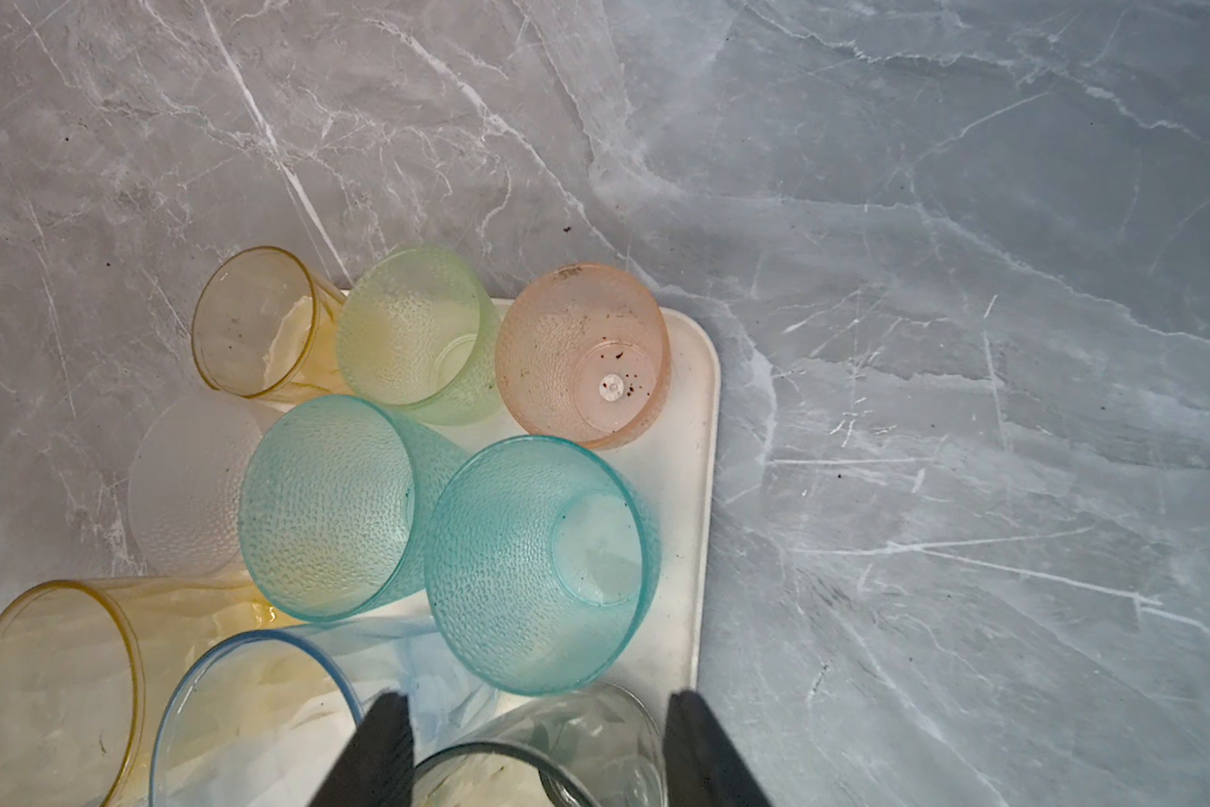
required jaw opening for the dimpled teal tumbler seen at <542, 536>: 8 centimetres
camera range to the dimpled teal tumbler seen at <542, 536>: 21 centimetres
